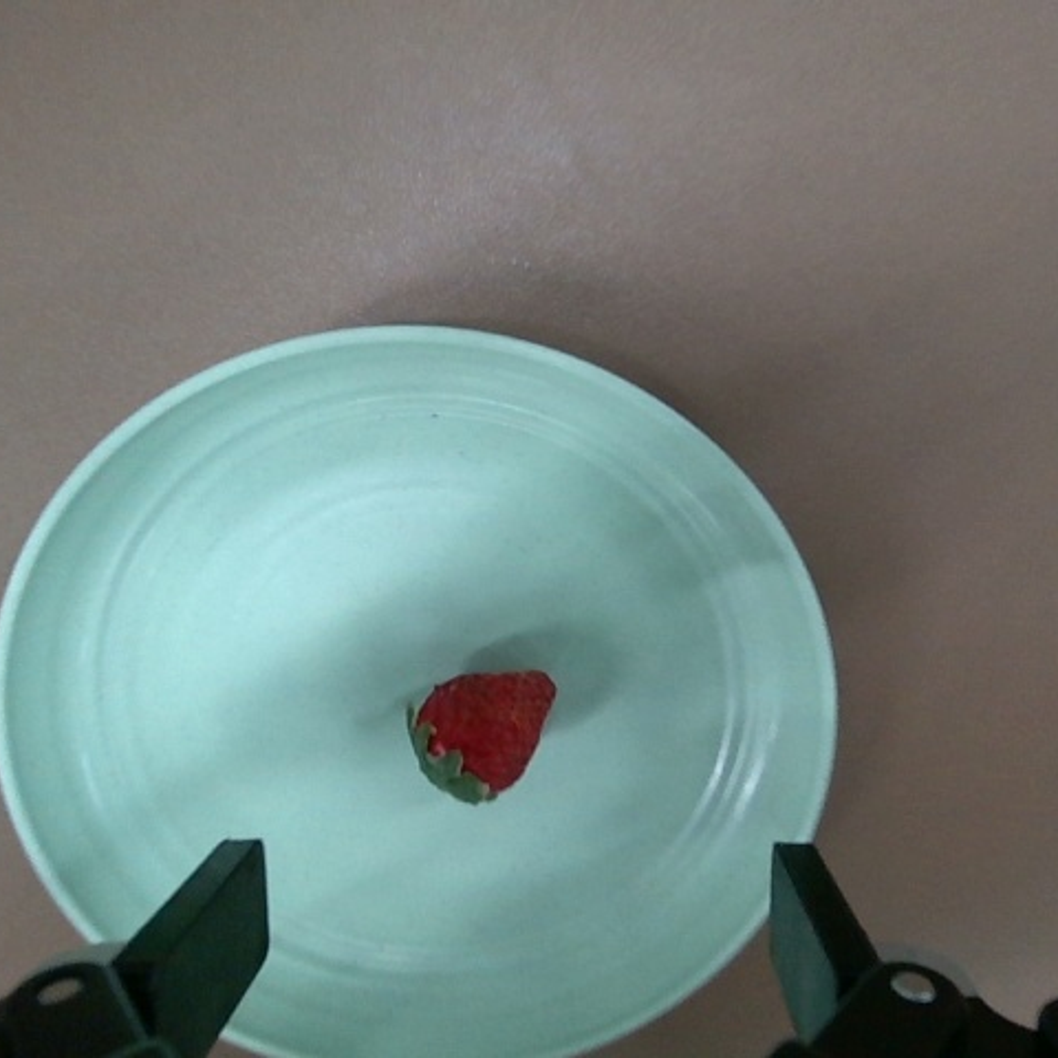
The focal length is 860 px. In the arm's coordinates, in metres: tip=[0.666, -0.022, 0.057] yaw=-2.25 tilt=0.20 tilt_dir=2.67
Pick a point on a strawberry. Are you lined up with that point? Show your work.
Strawberry: at (477, 726)
Spot straight below the gripper: (524, 752)
Gap right in the picture: about -0.011 m
Gap up in the picture: about 0.007 m
Picture right, in the arm's axes = (cos(yaw), sin(yaw)) = (cos(-2.25), sin(-2.25)) = (-0.628, -0.778)
Picture up, in the arm's axes = (-sin(yaw), cos(yaw)) = (0.778, -0.628)
Move = gap right * picture right + gap up * picture up = -0.011 * (-0.628, -0.778) + 0.007 * (0.778, -0.628) = (0.012, 0.004) m
New position = tip + move = (0.666, -0.022) + (0.012, 0.004) = (0.678, -0.018) m
Length of the move = sqrt(0.012^2 + 0.004^2) = 0.013 m
Lined up (within 0.02 m)? 0.013 < 0.02, so yes
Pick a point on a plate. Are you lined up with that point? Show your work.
Plate: at (351, 519)
Spot straight below the gripper: (524, 752)
Gap right in the picture: about -0.040 m
Gap up in the picture: about 0.053 m
Picture right, in the arm's axes = (cos(yaw), sin(yaw)) = (cos(-2.25), sin(-2.25)) = (-0.628, -0.778)
Picture up, in the arm's axes = (-sin(yaw), cos(yaw)) = (0.778, -0.628)
Move = gap right * picture right + gap up * picture up = -0.040 * (-0.628, -0.778) + 0.053 * (0.778, -0.628) = (0.066, -0.002) m
New position = tip + move = (0.666, -0.022) + (0.066, -0.002) = (0.732, -0.024) m
Length of the move = sqrt(0.066^2 + (-0.002)^2) = 0.066 m
Lined up (within 0.02 m)? 0.066 >= 0.02, so no
